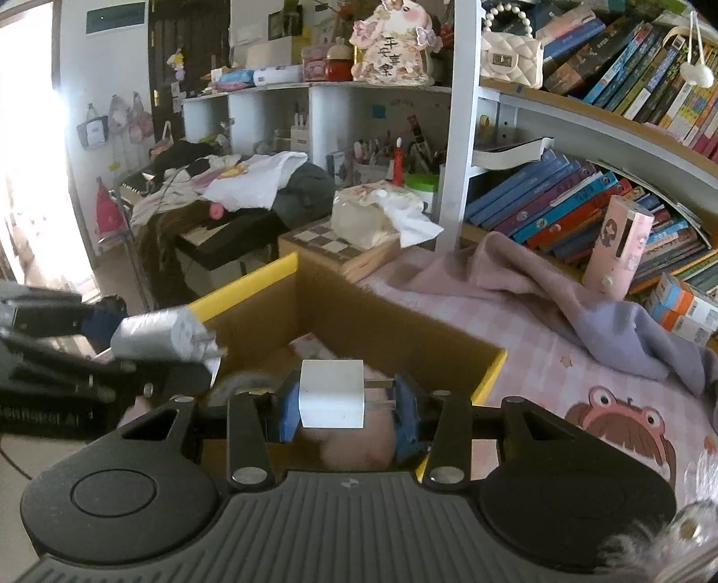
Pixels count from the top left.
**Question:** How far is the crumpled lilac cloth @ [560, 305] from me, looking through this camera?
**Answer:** 40.1 centimetres.

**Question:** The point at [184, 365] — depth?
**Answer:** 15.0 centimetres.

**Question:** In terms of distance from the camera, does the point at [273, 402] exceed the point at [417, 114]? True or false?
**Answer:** False.

